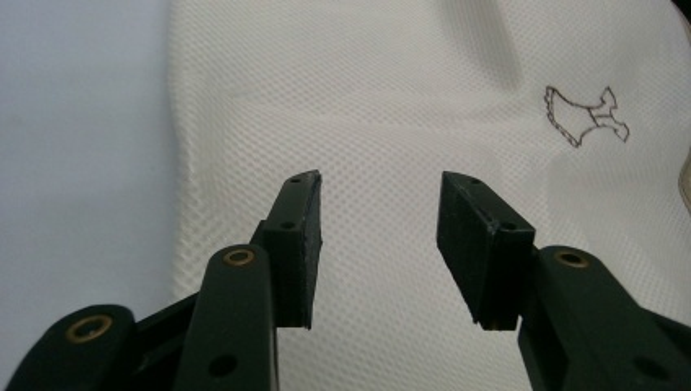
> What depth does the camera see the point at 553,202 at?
Depth: 25.6 cm.
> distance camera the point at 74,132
Roughly 16.1 cm from the viewpoint.
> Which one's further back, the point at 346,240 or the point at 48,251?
The point at 346,240 is farther.
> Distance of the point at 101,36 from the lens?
18.5 cm from the camera.
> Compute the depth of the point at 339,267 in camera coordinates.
Roughly 18.3 cm from the viewpoint.
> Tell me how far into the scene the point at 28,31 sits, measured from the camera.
Its depth is about 17.4 cm.
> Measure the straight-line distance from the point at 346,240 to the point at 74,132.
Looks like 13.9 cm.
